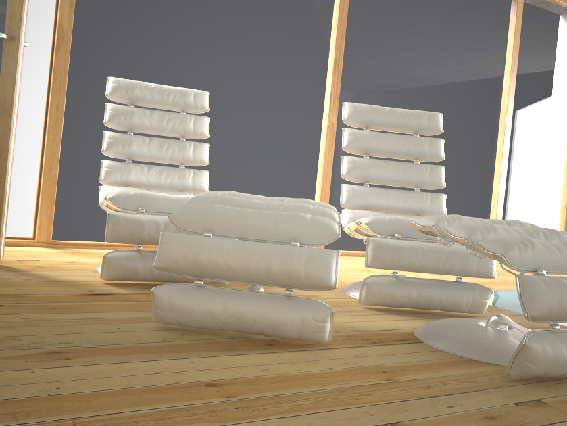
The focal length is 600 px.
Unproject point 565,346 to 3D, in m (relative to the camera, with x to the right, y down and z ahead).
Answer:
(0.79, 0.37, 1.72)

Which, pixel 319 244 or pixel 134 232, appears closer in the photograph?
pixel 319 244

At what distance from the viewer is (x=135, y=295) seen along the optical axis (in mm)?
2341

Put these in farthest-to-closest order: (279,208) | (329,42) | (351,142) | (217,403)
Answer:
(329,42), (351,142), (279,208), (217,403)

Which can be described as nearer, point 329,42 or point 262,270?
point 262,270

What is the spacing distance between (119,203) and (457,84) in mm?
3367

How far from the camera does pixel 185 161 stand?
3.21 m

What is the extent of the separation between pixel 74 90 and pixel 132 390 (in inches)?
96.9

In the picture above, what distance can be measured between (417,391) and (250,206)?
863mm

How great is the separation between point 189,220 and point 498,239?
96 cm

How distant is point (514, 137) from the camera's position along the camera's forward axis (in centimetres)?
534

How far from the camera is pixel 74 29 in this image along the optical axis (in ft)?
11.0

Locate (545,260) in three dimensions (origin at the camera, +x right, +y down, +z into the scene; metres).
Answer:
(0.78, 0.14, 1.82)

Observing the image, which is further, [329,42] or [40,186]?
[329,42]

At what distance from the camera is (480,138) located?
5.12 meters

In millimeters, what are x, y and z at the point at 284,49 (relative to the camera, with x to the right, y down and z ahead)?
(5, -1123, 4054)

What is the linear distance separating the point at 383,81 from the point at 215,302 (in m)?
3.13

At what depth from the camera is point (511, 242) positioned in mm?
1795

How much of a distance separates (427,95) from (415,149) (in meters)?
1.74

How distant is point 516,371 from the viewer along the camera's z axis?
66.7 inches

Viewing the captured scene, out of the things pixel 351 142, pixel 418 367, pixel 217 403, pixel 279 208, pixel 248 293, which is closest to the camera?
pixel 217 403

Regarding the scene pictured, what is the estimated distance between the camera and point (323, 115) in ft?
14.0

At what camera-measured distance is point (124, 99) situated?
10.4 feet
